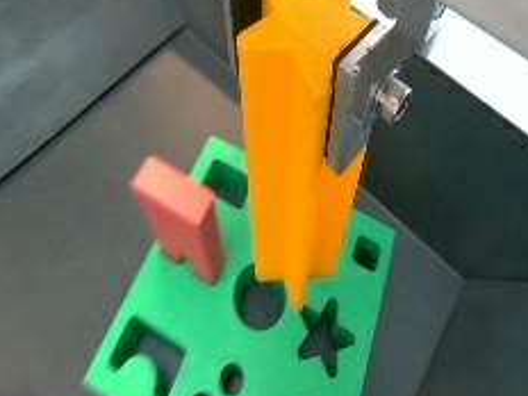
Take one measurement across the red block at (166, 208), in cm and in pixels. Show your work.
Physical span ≈ 9.0 cm
Edge pixels: (130, 185), (222, 244)
Span in the image = √((222 − 130)² + (244 − 185)²) = 109 px
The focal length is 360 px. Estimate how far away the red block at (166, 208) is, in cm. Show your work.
Distance from the camera = focal length × physical span ÷ span in the image = 360 × 9.0 ÷ 109 = 29.7 cm
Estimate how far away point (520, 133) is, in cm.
33.0
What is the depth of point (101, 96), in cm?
51.3
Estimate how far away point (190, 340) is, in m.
0.33
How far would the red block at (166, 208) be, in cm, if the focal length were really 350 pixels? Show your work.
Distance from the camera = focal length × physical span ÷ span in the image = 350 × 9.0 ÷ 109 = 28.9 cm
